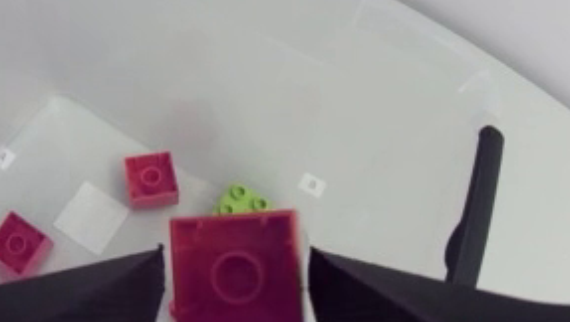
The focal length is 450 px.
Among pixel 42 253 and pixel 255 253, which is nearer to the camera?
pixel 255 253

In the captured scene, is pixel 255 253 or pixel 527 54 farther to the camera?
pixel 527 54

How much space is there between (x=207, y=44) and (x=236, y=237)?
13.2 centimetres

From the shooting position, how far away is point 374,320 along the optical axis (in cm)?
8.3

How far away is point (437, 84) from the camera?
0.189 m

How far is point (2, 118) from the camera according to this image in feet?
0.935

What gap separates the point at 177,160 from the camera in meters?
0.317

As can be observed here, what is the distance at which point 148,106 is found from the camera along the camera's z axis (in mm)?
289

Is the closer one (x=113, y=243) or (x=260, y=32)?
(x=260, y=32)

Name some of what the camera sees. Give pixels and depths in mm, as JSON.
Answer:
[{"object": "lime brick", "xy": [244, 197], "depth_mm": 292}, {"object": "red brick", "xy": [233, 291], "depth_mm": 128}]

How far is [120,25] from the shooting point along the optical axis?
0.241m

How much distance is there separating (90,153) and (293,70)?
17.3 cm

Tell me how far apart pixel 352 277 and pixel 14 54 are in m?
0.273

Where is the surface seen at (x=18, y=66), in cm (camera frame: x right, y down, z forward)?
(-18.3, -6.5, 26.9)

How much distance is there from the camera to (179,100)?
0.271 metres

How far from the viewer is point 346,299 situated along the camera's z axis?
0.098m

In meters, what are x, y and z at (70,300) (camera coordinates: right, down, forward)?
(-0.036, 0.024, 0.068)

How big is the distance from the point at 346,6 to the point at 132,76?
5.96 inches
